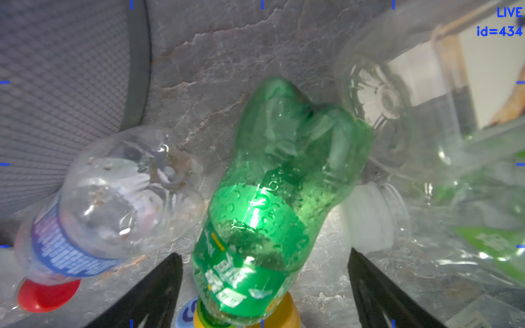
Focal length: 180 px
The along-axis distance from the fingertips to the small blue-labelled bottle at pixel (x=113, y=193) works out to 9 mm.
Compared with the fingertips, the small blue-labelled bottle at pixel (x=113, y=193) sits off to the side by 70 mm to the left.
